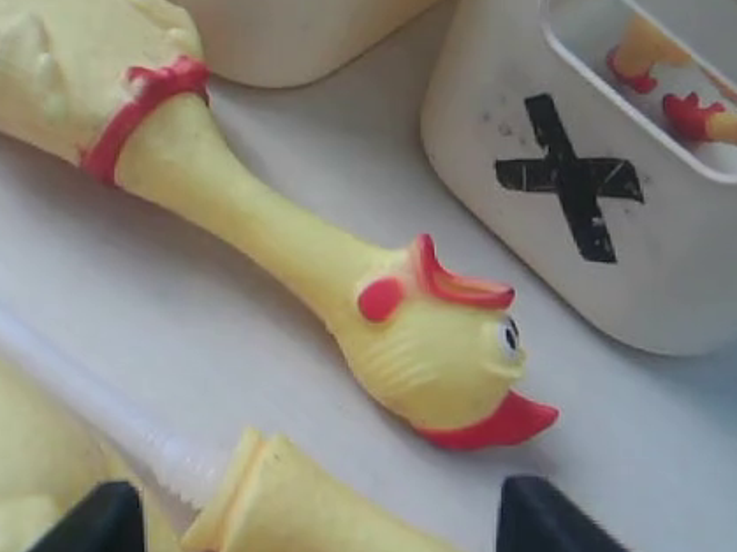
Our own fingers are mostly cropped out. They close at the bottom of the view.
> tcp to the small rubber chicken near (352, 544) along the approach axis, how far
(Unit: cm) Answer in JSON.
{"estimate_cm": 9.4}
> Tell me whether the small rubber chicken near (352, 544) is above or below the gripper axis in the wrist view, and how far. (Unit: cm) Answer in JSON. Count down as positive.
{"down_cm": 6.8}
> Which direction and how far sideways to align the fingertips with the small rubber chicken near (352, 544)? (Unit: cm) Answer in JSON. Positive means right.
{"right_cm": 1.0}
